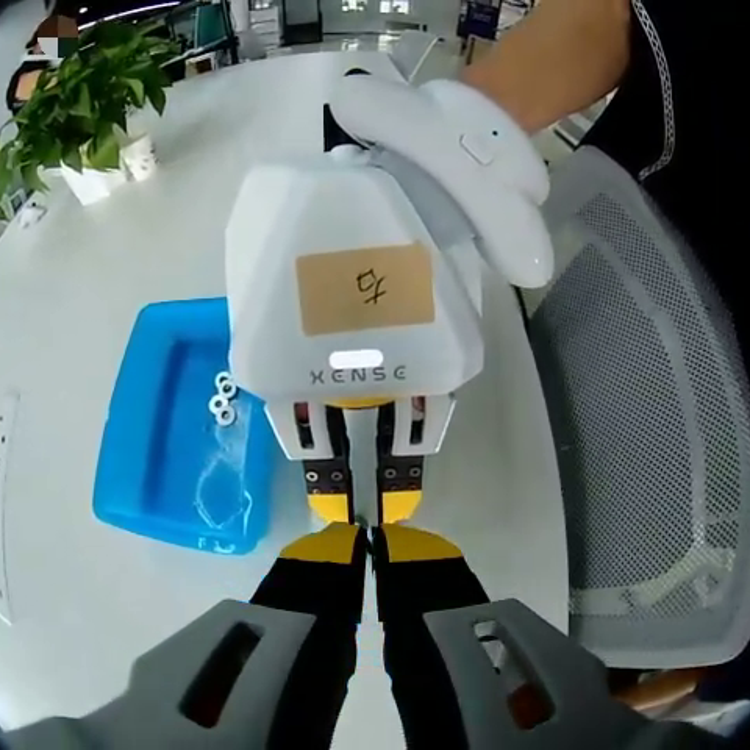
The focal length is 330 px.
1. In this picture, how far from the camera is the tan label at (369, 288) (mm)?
Its depth is about 58 mm.
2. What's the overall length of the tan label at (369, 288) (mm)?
Estimated 25 mm.
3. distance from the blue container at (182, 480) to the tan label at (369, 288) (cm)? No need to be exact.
Approximately 22 cm.
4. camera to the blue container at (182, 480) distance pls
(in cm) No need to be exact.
Maybe 21 cm.
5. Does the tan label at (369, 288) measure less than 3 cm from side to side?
yes
